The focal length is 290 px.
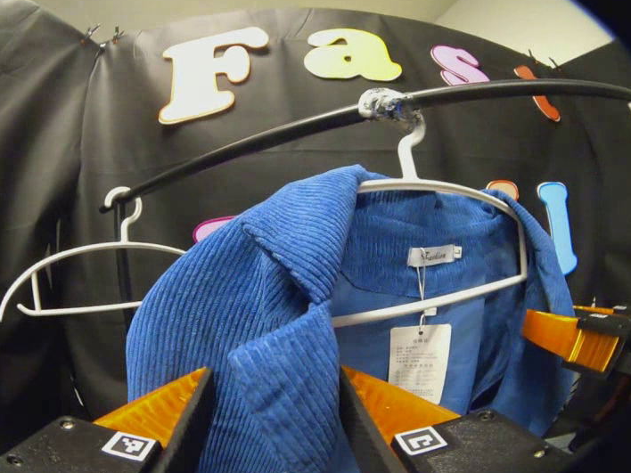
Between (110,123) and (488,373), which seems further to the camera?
(110,123)

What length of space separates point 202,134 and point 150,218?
22.1cm

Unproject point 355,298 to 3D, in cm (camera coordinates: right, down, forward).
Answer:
(2.8, 4.7, 18.7)

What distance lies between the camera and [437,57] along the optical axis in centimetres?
57.8

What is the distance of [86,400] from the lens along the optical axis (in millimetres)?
410

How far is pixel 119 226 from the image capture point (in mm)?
332

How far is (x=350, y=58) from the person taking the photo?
1.805 ft

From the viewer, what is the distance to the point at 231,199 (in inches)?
19.97

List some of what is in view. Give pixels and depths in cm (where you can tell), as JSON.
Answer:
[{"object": "empty white hanger", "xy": [83, 273]}, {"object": "paper tag", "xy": [421, 361], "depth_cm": 20.3}, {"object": "black rail", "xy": [253, 142], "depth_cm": 24.3}]

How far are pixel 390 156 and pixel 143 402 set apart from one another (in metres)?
0.57

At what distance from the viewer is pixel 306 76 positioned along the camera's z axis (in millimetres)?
543

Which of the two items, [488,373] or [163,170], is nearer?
[488,373]

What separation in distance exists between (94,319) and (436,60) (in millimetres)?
1101

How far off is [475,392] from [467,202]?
24.0 centimetres

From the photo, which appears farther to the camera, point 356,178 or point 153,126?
point 153,126

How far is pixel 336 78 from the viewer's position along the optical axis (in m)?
0.55

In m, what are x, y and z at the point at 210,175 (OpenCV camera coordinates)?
(-0.197, -0.135, 0.506)

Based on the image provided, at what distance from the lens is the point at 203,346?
0.420 ft
